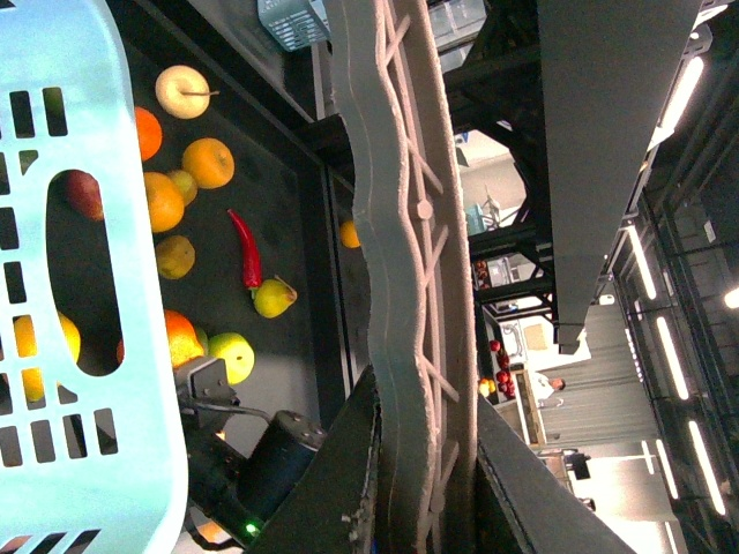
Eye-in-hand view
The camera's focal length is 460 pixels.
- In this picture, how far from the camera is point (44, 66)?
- 0.225 m
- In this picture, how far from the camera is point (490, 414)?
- 0.077 m
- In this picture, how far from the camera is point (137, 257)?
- 0.232 m
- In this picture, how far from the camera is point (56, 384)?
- 0.242 m
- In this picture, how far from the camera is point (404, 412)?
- 0.069 m
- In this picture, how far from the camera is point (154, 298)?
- 0.238 m
